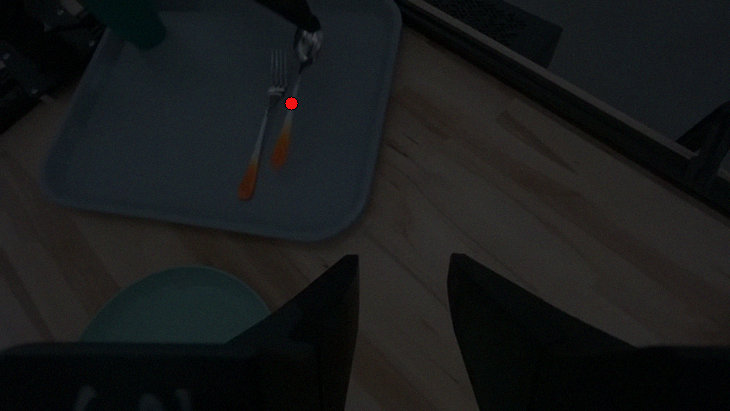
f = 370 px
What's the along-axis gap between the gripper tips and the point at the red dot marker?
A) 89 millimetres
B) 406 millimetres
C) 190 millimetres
B
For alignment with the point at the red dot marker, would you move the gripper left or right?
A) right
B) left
B
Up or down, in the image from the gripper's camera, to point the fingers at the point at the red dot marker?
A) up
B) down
A
